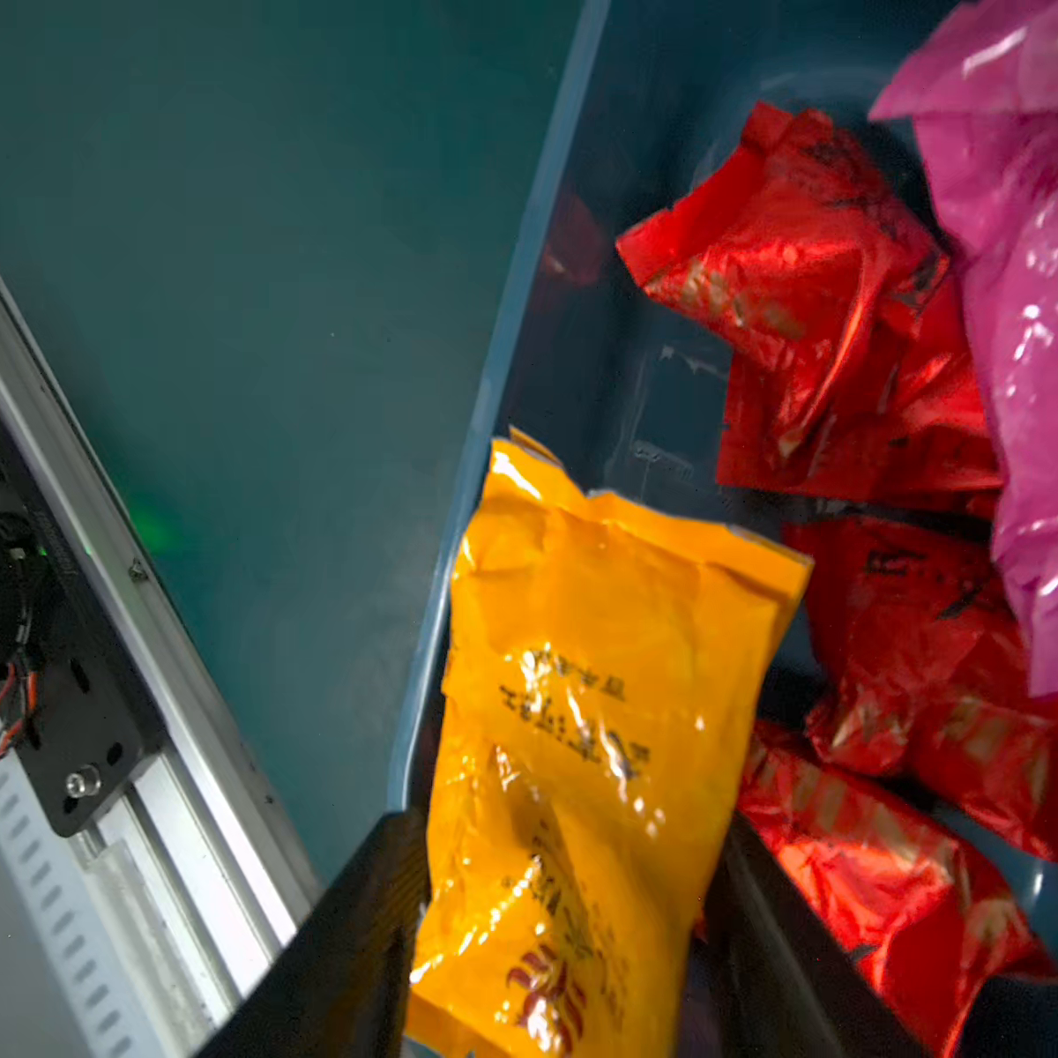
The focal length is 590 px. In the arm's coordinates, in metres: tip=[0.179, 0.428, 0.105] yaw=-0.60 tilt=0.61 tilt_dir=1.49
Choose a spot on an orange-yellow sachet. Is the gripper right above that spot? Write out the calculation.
Orange-yellow sachet: pixel (585, 696)
Spot straight below the gripper: (530, 863)
Error right in the picture ≈ 0.010 m
Error up in the picture ≈ 0.026 m
Picture right, in the arm's axes = (cos(yaw), sin(yaw)) = (cos(-0.60), sin(-0.60)) = (0.825, -0.565)
Picture up, in the arm's axes = (-sin(yaw), cos(yaw)) = (0.565, 0.825)
Move = error right × picture right + error up × picture up = 0.010 × (0.825, -0.565) + 0.026 × (0.565, 0.825) = (0.023, 0.016) m
Goal = tip + move = (0.179, 0.428) + (0.023, 0.016) = (0.202, 0.444) m
Length of the move = √(0.023² + 0.016²) = 0.028 m
Lined up (within 0.02 m)? 0.028 ≥ 0.02, so no
